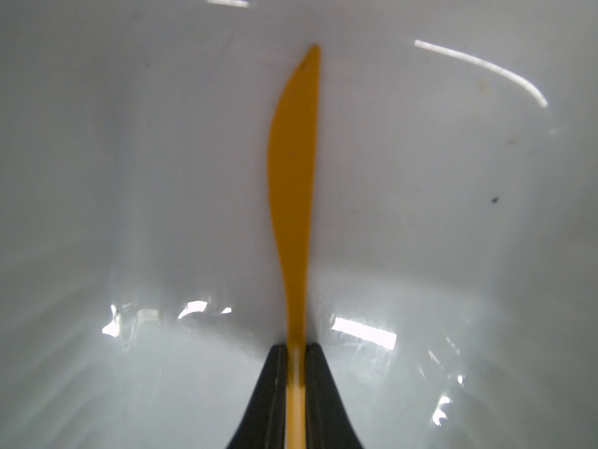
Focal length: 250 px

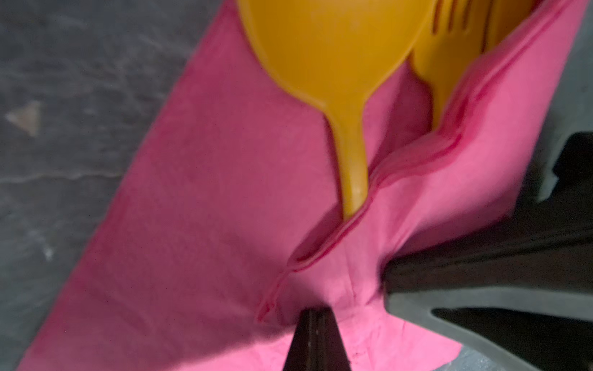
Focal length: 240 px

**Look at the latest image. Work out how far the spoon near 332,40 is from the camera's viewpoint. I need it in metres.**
approx. 0.051m

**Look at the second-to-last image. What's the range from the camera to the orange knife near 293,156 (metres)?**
approx. 0.073m

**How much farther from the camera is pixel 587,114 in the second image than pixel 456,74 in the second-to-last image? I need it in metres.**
0.028m

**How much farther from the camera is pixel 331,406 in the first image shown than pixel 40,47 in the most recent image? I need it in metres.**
0.021m

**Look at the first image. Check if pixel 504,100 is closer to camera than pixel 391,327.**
yes

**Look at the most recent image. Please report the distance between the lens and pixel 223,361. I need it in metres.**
approx. 0.086m

